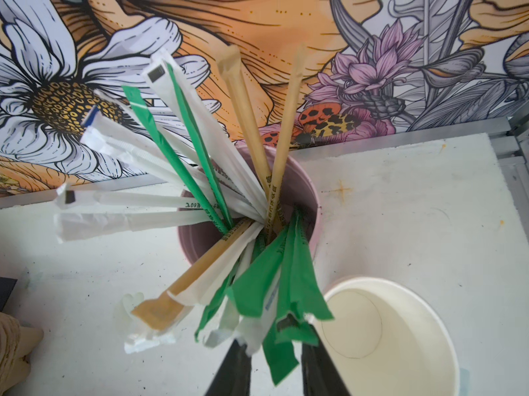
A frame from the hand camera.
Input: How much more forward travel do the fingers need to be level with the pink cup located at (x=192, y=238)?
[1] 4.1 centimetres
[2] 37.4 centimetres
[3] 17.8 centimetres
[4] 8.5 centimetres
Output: [4] 8.5 centimetres
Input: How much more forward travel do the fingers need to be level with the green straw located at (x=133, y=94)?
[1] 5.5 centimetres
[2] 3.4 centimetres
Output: [1] 5.5 centimetres
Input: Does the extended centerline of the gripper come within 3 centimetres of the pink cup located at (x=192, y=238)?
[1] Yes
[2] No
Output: [2] No
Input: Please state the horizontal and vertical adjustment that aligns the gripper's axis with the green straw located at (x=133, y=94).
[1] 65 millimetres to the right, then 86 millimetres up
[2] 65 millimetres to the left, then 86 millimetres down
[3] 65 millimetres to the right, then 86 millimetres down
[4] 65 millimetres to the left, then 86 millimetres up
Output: [4] 65 millimetres to the left, then 86 millimetres up
